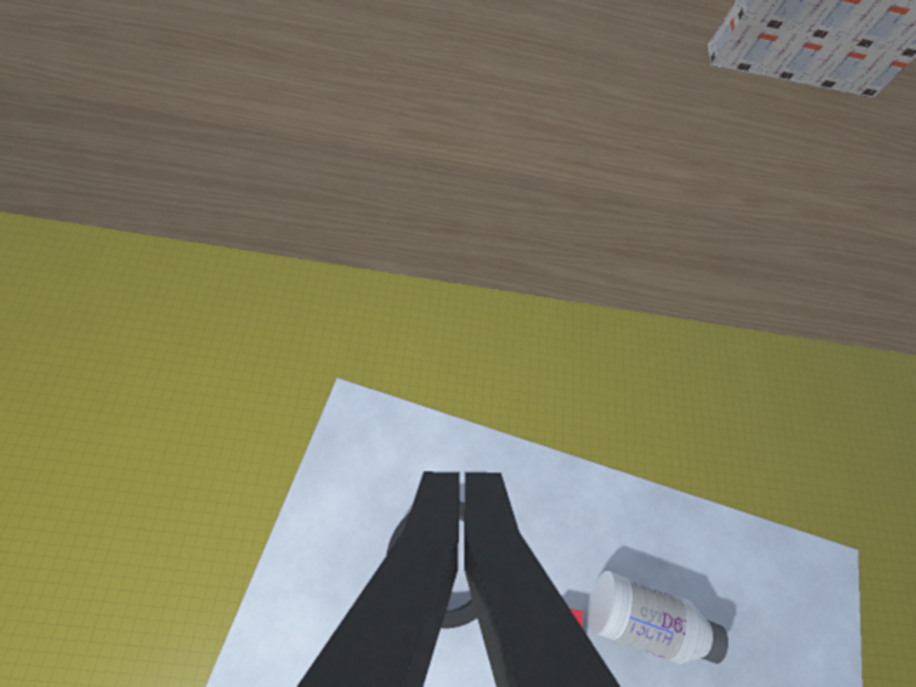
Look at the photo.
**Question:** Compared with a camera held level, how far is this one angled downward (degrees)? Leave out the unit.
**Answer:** 65

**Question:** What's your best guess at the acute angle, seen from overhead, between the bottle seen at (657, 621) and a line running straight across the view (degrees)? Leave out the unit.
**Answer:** 18

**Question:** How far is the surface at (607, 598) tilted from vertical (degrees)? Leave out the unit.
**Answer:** 1

